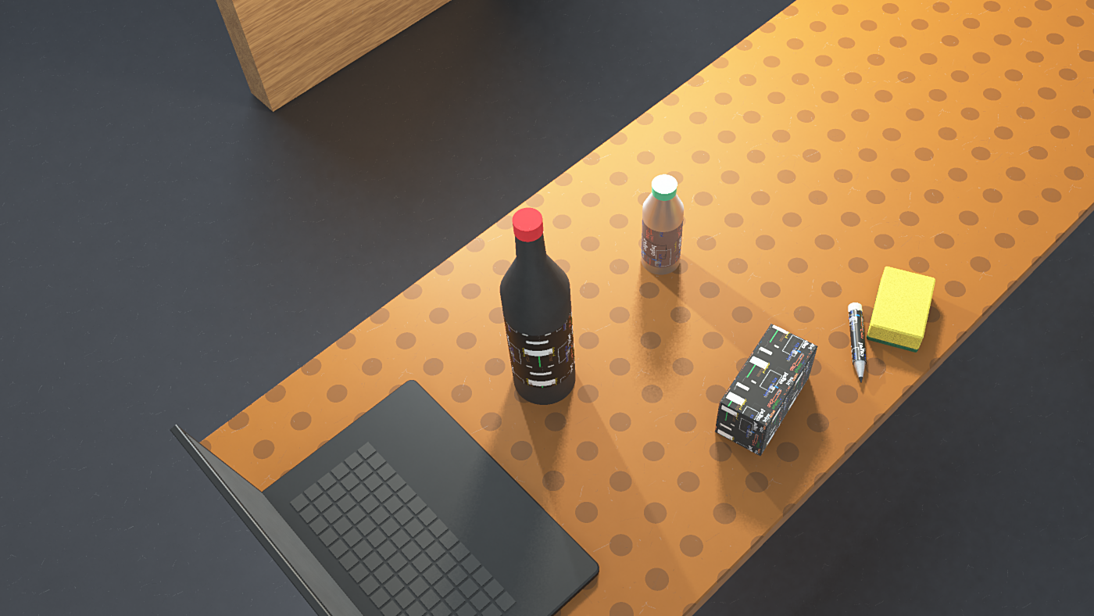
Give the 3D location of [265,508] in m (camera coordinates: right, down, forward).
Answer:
(-0.296, 0.211, 1.113)

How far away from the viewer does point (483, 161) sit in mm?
2473

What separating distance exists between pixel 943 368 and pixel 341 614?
148.2 cm

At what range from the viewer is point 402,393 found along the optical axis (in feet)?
4.18

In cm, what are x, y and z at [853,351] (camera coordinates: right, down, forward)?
(36.9, 5.2, 127.4)

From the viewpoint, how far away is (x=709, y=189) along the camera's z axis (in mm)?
1450

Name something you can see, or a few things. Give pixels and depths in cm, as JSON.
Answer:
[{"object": "laptop", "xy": [406, 521], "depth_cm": 117.9}, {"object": "marker", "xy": [857, 338], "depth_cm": 128.0}]

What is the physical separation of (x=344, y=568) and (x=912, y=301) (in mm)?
737

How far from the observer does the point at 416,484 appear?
1.21 metres

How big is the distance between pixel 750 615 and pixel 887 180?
0.81 metres

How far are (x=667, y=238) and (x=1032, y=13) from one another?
75.9cm

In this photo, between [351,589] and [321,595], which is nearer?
[321,595]

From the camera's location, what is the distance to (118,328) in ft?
7.39

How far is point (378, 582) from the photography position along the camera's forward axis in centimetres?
114.1

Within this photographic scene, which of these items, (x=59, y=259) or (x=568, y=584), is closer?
(x=568, y=584)

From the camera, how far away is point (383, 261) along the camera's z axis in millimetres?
2318

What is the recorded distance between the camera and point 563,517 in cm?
118.5
